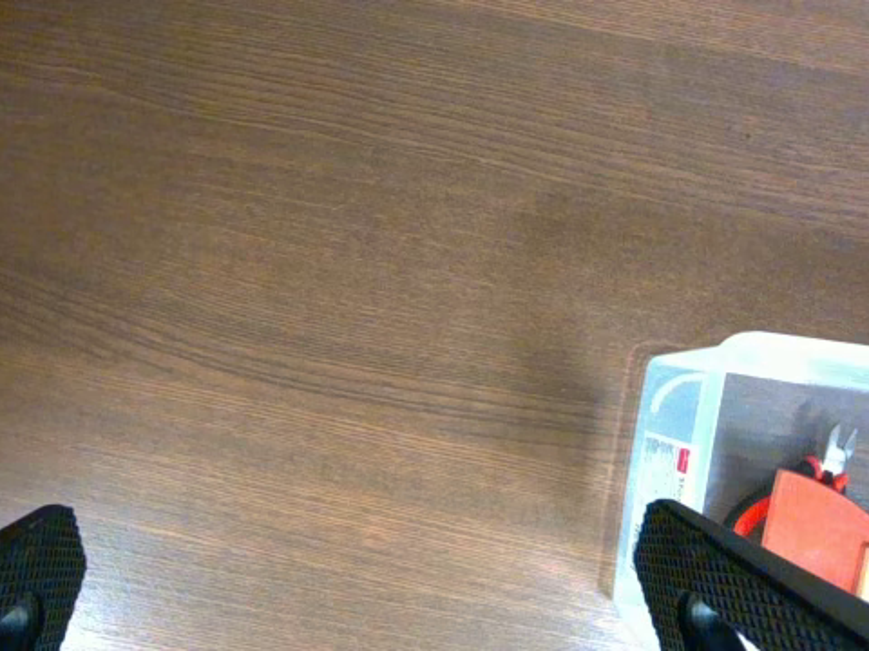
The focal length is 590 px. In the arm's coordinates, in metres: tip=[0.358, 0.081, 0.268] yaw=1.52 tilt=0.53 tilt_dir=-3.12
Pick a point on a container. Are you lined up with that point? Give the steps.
Container: at (746, 400)
Going straight down, the gripper lands at: (378, 412)
Error right in the picture ≈ 0.231 m
Error up in the picture ≈ 0.010 m
Picture right, in the arm's axes = (cos(yaw), sin(yaw)) = (cos(1.52), sin(1.52)) = (0.051, 0.999)
Picture up, in the arm's axes = (-sin(yaw), cos(yaw)) = (-0.999, 0.051)
Move = error right × picture right + error up × picture up = 0.231 × (0.051, 0.999) + 0.010 × (-0.999, 0.051) = (0.002, 0.231) m
Goal = tip + move = (0.358, 0.081) + (0.002, 0.231) = (0.360, 0.312) m
Length of the move = √(0.002² + 0.231²) = 0.231 m
Lined up (within 0.02 m)? 0.231 ≥ 0.02, so no
